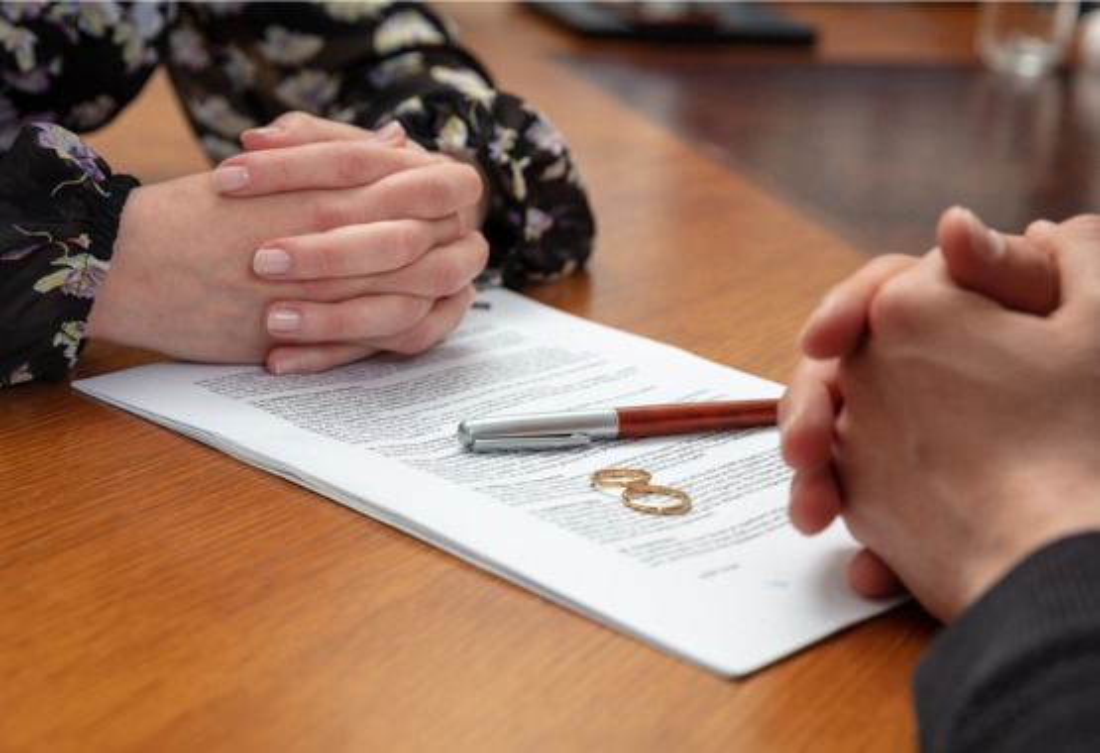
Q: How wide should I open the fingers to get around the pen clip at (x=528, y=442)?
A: 4 mm
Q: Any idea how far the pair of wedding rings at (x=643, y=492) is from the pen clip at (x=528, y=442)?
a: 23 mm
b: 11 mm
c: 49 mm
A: c
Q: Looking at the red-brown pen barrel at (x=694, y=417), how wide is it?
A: 9 mm
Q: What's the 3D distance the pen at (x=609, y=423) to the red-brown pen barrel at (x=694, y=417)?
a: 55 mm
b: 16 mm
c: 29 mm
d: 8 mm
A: c
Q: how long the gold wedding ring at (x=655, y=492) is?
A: 20 mm
